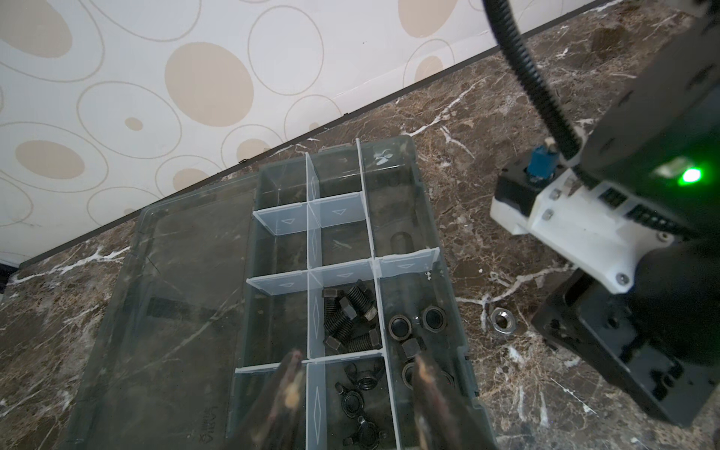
how much do i slide the jaws over and up or down so they're lined up on the lid seen at [153, 394]
Give it in mm. Use a full sentence. Along its own axes, the gripper should go toward the lid seen at [153, 394] by 216 millimetres to the left and 185 millimetres down.
From where this photo was taken, how far away is the lid seen at [153, 394]? Give it in mm. Use a full sentence. Judging by eye, the lid seen at [153, 394] is 267 millimetres from the camera.
